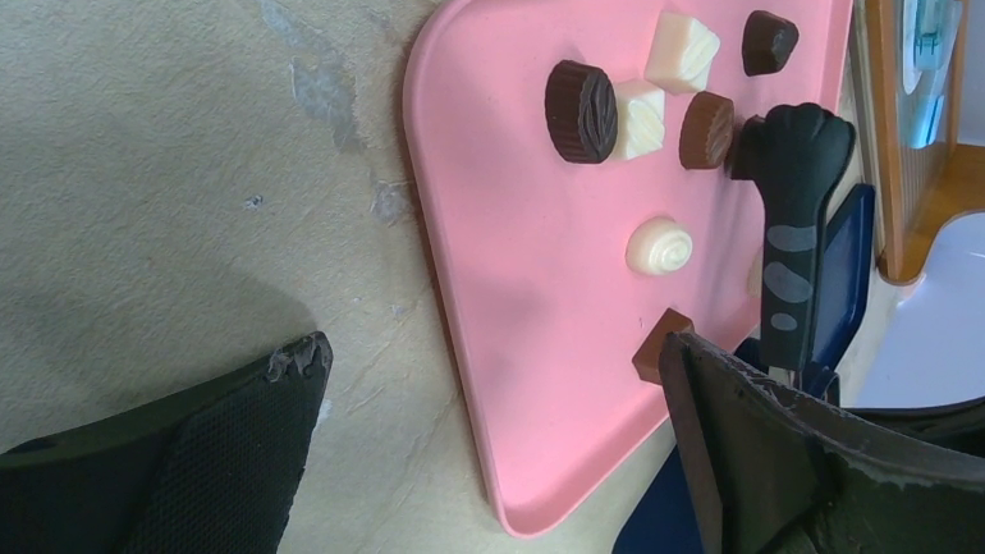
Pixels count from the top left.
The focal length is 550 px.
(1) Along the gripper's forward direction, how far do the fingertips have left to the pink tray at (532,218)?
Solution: About 2.4 inches.
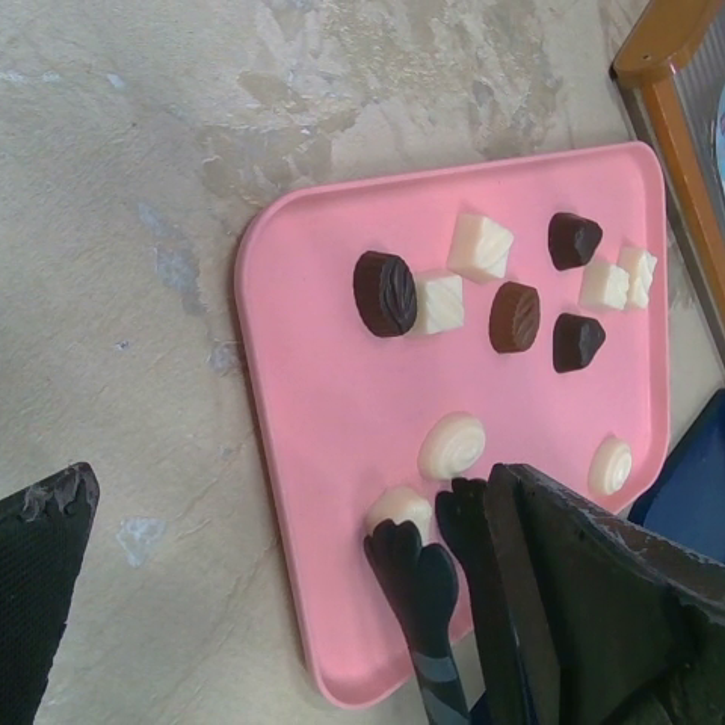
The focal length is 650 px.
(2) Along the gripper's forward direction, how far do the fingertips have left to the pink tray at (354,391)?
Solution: About 3.7 inches.
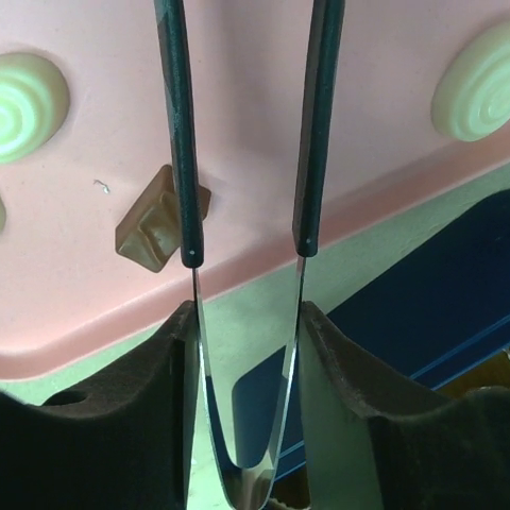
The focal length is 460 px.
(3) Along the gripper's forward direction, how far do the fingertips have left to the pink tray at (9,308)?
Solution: About 1.0 inches.
